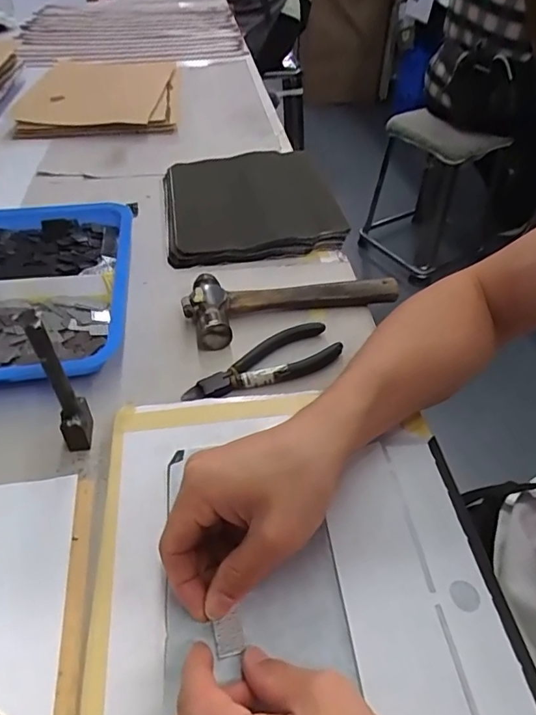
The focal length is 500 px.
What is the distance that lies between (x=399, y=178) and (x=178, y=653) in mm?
1646

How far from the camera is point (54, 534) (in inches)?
13.32

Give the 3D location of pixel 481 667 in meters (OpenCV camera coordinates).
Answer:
(0.116, 0.168, 0.270)

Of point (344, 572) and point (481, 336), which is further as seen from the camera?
point (481, 336)

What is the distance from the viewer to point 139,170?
0.702 m

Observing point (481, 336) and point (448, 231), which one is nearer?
point (481, 336)

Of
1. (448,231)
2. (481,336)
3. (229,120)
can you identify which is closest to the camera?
(481,336)

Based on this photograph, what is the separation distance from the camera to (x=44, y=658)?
28.7cm

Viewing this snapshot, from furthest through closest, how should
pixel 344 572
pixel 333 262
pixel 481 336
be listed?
pixel 333 262 → pixel 481 336 → pixel 344 572

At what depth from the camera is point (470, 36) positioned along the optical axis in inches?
51.76

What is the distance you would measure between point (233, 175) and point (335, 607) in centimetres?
62.2

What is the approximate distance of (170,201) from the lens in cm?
64.1

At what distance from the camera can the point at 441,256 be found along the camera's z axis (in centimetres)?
162.6

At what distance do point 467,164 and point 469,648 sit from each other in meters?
1.492

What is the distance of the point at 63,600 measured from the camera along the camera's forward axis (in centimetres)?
31.1

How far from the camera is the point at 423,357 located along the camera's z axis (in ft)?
1.210

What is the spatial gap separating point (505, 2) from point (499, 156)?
1.365 feet

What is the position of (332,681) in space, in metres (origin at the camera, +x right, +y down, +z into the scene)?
(0.029, 0.147, 0.226)

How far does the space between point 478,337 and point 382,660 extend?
24.6 centimetres

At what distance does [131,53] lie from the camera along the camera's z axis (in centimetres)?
120.6

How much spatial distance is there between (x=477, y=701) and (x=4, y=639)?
0.266 meters

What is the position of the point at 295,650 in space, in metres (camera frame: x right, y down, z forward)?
(0.016, 0.164, 0.280)

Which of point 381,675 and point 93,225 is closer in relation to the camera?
point 381,675
